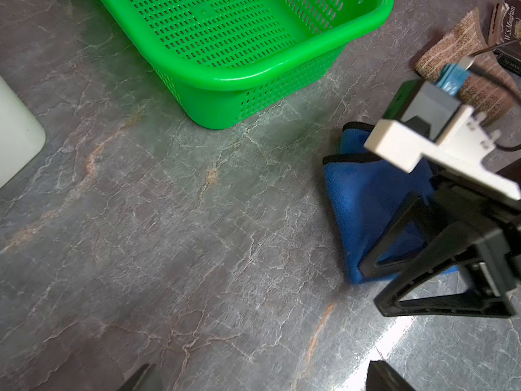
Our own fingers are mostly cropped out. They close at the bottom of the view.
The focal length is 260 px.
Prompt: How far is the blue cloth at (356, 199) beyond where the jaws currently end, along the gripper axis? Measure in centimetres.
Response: Estimated 17.4 centimetres.

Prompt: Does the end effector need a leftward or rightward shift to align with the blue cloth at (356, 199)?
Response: From what I can see, right.

